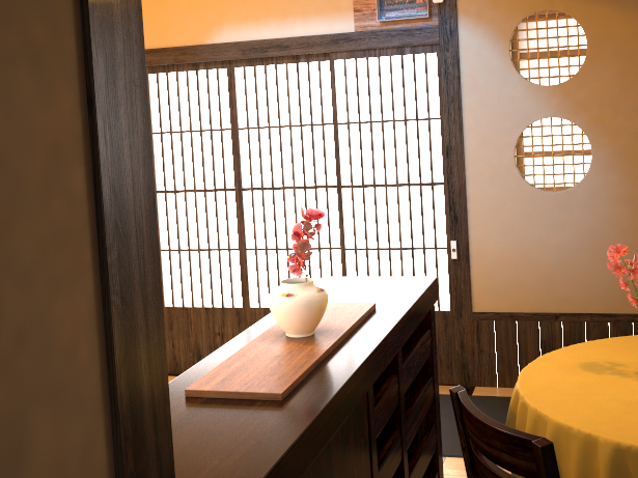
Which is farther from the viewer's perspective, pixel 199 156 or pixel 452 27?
pixel 199 156

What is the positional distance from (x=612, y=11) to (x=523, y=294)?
1652 mm

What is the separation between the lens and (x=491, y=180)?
5238mm

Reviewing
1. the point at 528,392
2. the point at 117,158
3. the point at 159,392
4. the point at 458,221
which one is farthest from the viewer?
the point at 458,221

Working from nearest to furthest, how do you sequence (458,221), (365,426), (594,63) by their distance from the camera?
1. (365,426)
2. (594,63)
3. (458,221)

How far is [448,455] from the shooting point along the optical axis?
176 inches

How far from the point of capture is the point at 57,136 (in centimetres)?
139

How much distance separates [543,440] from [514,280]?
3.33 meters

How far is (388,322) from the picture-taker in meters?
3.07

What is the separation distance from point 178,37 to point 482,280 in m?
2.38

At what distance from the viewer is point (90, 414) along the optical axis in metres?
1.49

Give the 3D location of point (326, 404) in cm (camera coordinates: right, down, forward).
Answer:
(2, 40, 230)

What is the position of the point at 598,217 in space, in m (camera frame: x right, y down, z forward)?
(1.54, -0.12, 5.10)

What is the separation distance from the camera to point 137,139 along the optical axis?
160 centimetres

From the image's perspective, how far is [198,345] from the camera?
6.01 m

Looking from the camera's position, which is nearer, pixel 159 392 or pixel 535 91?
pixel 159 392

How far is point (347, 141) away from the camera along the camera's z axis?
740 cm

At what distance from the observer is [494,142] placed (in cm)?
520

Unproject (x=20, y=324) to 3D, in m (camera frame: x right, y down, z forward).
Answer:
(-0.42, 0.12, 1.31)

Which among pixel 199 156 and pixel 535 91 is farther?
pixel 199 156

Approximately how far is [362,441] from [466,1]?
3.17 meters

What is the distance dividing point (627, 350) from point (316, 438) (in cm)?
178

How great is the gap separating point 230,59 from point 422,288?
2591mm
